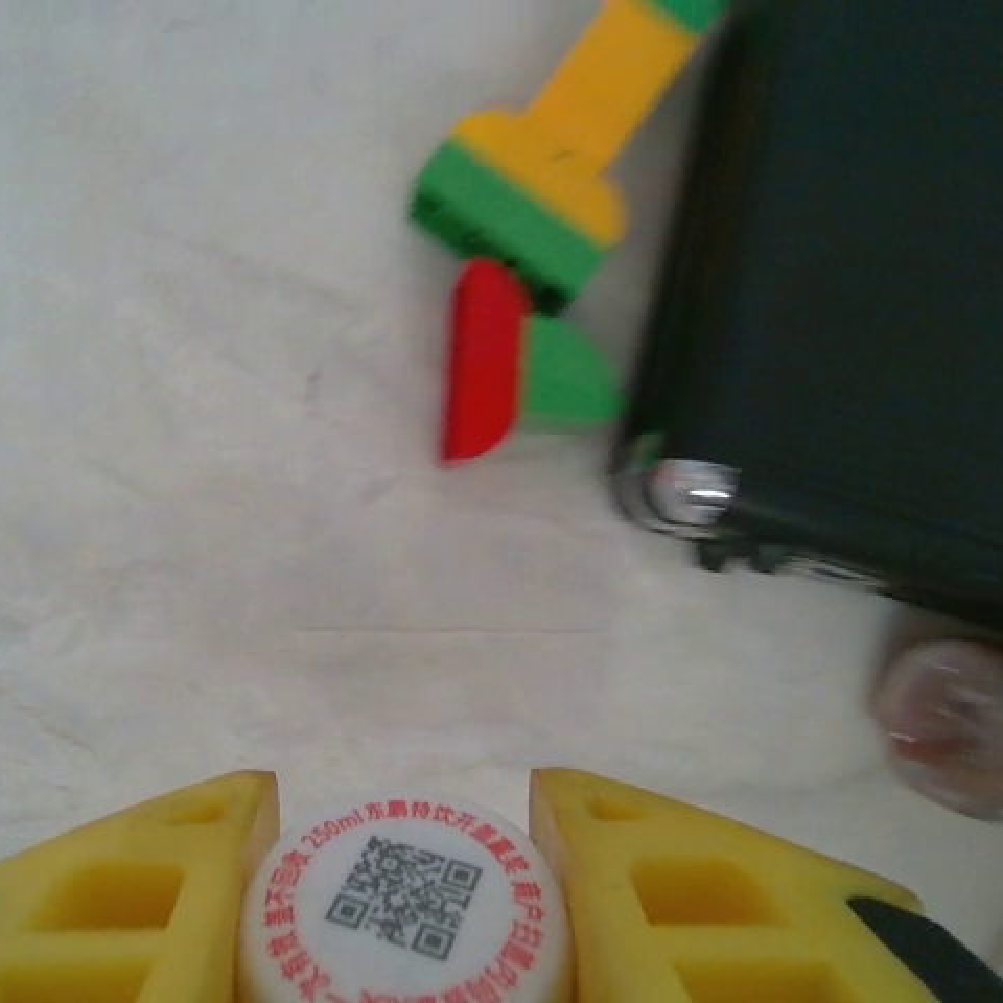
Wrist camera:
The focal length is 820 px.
Prompt: Would the bottle seen at (976,719) need a longer hook than the black QR code seen at (404,893) to pull it in to the camera?
Response: Yes.

Prompt: Measuring horizontal pixel position from the image's left edge, is the bottle seen at (976,719) farther from that edge than the black QR code seen at (404,893)?
Response: Yes.

Prompt: To approach the bottle seen at (976,719), should a gripper at the image's centre head right or left in the picture?
Response: Right.

